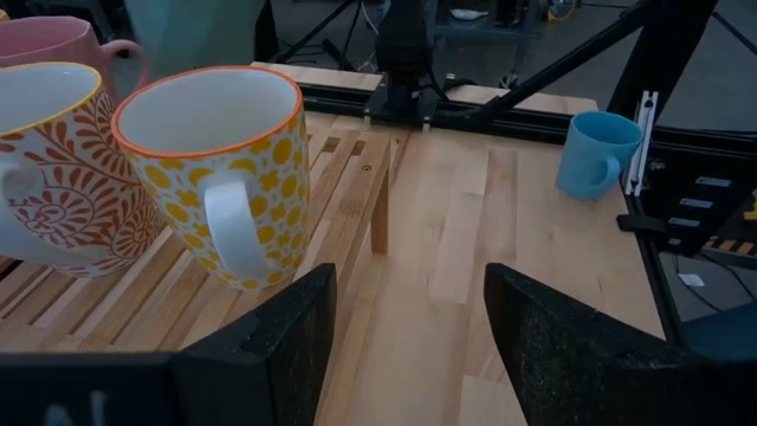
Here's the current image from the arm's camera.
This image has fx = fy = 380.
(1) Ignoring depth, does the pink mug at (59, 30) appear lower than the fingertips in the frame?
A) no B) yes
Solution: A) no
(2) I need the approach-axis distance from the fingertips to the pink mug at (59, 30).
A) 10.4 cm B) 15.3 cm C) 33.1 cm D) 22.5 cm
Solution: D) 22.5 cm
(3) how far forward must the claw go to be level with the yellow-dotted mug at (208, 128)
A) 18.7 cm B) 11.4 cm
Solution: B) 11.4 cm
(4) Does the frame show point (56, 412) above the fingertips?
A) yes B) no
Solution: B) no
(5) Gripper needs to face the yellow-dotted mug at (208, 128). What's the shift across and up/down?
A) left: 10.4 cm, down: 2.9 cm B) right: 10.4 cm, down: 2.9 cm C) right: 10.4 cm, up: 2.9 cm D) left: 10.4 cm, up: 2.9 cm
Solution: D) left: 10.4 cm, up: 2.9 cm
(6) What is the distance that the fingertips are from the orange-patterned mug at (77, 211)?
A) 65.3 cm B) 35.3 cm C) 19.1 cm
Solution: C) 19.1 cm
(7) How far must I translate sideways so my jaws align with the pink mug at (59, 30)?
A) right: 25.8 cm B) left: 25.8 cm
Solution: B) left: 25.8 cm
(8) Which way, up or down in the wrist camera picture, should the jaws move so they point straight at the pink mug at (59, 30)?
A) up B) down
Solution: A) up
